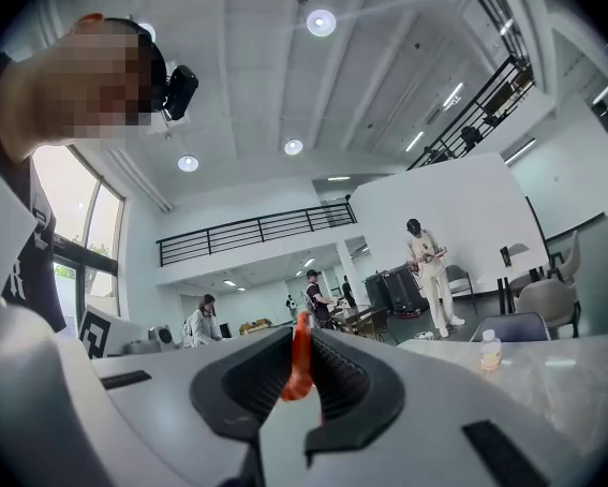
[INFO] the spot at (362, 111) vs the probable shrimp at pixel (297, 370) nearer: probable shrimp at pixel (297, 370)
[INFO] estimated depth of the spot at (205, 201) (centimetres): 438.4
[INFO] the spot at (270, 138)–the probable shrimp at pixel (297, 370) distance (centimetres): 536.4
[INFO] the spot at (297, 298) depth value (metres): 5.853
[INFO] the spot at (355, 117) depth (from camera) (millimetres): 4151
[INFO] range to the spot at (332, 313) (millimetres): 2750
